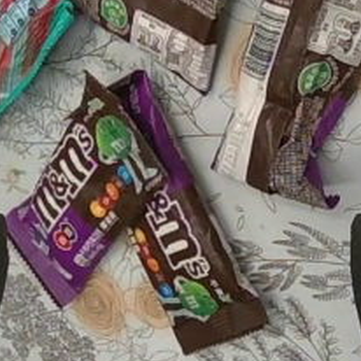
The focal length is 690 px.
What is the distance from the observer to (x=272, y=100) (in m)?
0.275

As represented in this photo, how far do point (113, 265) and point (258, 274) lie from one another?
0.089 metres

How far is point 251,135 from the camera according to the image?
0.283 metres

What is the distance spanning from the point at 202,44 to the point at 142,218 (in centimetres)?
9.3

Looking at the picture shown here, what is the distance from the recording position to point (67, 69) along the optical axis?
0.362m

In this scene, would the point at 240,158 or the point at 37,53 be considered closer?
the point at 240,158

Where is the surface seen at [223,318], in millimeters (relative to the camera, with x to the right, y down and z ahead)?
(20, 65, 332)

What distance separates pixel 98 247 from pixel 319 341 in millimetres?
119

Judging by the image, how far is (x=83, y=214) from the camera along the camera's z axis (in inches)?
13.81

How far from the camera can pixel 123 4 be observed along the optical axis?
309 millimetres

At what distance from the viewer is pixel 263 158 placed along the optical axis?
27.9 centimetres

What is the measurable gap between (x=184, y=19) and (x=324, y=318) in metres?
0.147

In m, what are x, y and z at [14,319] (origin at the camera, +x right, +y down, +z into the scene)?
(-0.104, 0.087, 0.438)

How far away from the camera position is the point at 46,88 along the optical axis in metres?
0.374

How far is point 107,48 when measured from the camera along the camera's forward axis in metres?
0.345

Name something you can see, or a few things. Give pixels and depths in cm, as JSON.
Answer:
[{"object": "packets", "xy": [196, 275], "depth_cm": 32.8}]
